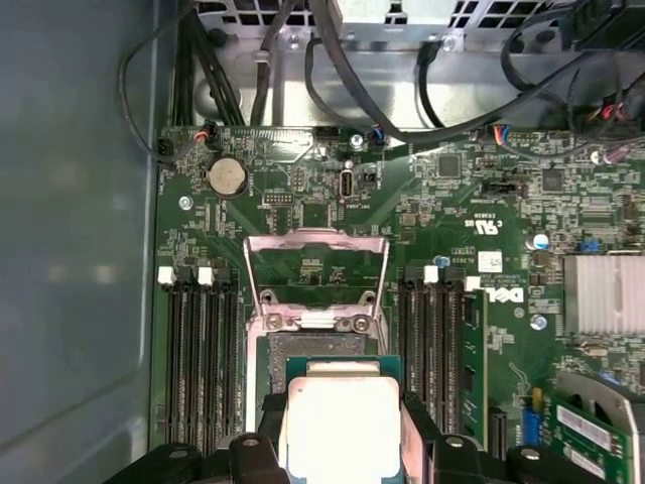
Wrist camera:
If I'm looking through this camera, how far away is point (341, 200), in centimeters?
Estimated at 22.2 centimeters.
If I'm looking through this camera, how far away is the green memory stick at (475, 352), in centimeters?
Estimated at 19.4 centimeters.
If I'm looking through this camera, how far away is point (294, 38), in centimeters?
Estimated at 23.7 centimeters.
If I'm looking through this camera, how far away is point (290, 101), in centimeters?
Estimated at 24.0 centimeters.
